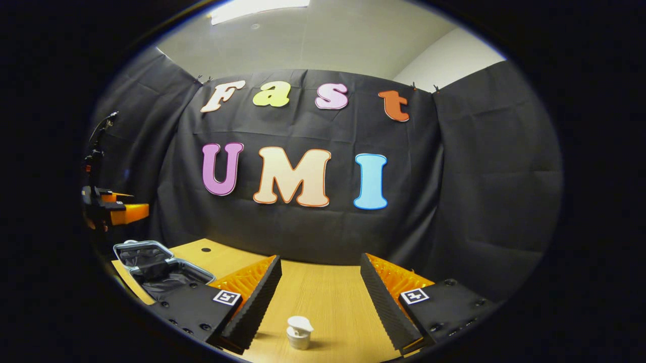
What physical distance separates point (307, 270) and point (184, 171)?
94.8cm

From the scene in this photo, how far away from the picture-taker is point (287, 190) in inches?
28.87

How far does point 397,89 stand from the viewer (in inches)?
33.63

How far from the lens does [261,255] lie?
0.727m

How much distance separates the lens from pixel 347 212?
2.415ft

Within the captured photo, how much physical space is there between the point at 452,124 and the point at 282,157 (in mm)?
1088

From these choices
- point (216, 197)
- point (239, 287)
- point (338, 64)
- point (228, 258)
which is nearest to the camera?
point (239, 287)

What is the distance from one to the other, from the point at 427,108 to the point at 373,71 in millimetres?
1856

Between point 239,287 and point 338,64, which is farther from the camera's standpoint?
point 338,64

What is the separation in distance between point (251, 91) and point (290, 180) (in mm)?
755

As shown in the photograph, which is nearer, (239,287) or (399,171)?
(239,287)

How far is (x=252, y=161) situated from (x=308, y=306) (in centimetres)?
75.3

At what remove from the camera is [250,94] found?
2.643 feet

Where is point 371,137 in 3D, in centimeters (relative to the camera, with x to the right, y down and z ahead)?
(26.3, -29.4, 79.7)

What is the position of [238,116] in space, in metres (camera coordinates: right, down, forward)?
(-0.493, -0.465, 0.780)

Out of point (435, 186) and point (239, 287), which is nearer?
point (239, 287)

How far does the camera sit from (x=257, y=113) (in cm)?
78.9

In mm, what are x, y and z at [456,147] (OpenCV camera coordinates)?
(825, -269, 708)

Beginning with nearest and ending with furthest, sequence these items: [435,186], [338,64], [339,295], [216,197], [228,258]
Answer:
1. [339,295]
2. [228,258]
3. [216,197]
4. [435,186]
5. [338,64]

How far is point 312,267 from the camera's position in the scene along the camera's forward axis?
676 mm

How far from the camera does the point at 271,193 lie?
726 millimetres

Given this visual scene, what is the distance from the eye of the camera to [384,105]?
82.8 cm

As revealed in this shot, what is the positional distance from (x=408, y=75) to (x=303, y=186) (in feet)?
7.886
